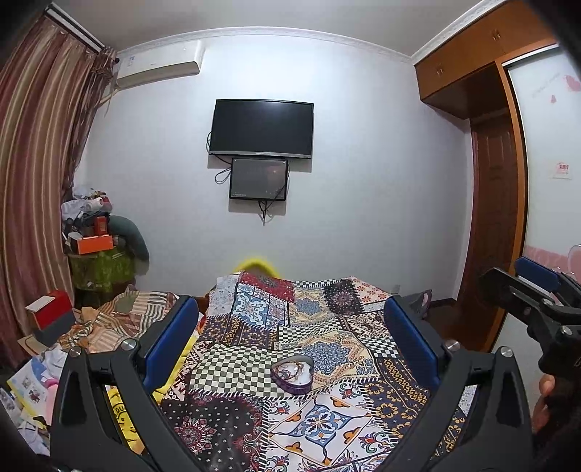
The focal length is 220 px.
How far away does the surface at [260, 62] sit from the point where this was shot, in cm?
Around 142 centimetres
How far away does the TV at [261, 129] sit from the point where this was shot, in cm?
Around 145 centimetres
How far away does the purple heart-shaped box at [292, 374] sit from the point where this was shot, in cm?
Around 43 centimetres
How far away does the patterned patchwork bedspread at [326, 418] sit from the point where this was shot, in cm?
Around 28 centimetres
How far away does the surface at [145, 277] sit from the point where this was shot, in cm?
Around 157 centimetres
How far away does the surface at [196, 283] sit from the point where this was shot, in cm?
Around 163 centimetres
